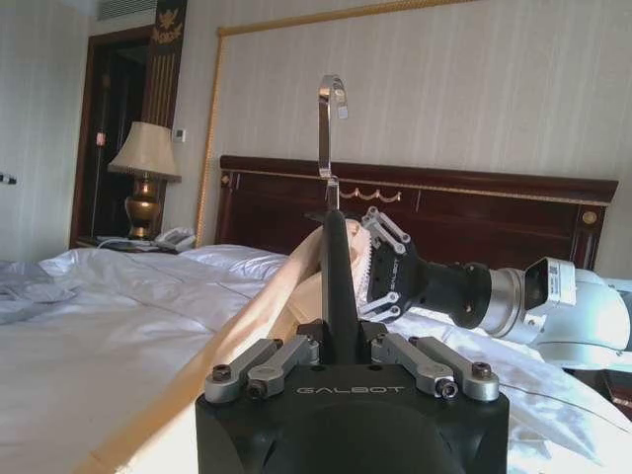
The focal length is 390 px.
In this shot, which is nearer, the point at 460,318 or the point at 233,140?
the point at 460,318

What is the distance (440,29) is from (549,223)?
3.304ft

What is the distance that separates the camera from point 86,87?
3212mm

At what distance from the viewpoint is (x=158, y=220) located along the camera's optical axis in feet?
8.849

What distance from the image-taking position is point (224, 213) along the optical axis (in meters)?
2.330

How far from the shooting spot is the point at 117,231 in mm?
3499

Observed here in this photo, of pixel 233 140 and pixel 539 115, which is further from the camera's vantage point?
pixel 233 140

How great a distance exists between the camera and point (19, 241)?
119.32 inches

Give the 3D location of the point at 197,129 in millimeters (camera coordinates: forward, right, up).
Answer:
(2548, -789, 735)

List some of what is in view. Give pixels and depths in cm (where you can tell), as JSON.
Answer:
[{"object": "thin black hanger", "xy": [335, 272]}, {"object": "white-sheeted bed", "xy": [118, 335], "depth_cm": 82.8}]

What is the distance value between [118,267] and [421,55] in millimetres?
1593

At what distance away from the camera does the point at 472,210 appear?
5.405ft

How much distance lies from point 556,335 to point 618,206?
1410mm

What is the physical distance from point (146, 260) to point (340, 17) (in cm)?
157.0

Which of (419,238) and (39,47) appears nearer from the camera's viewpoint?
(419,238)

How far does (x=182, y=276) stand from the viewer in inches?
53.05

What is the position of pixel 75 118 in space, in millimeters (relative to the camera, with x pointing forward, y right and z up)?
(3220, -2025, 1025)

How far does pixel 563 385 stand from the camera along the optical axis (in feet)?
2.545
